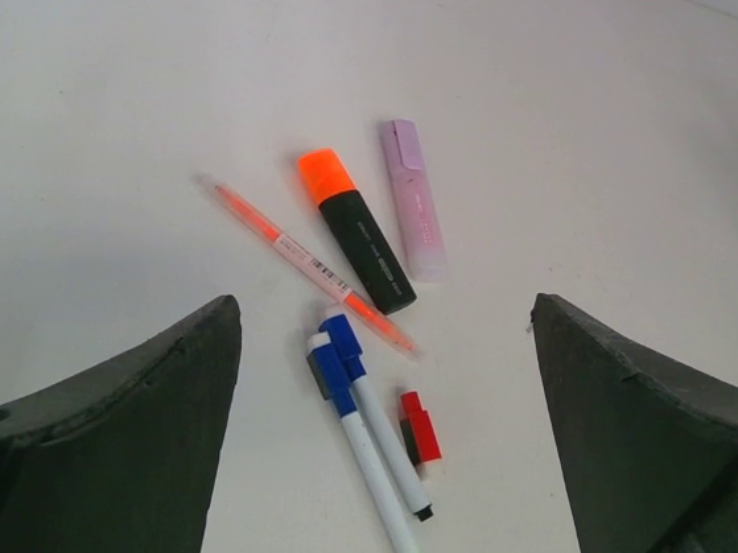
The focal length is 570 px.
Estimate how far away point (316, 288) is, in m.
0.307
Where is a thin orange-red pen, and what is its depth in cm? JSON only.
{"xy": [250, 217], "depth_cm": 31.0}
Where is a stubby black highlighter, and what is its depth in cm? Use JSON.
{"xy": [339, 201], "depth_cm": 32.4}
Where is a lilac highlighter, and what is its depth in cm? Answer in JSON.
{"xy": [417, 217], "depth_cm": 34.9}
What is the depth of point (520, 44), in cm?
51.9
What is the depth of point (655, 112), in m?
0.545
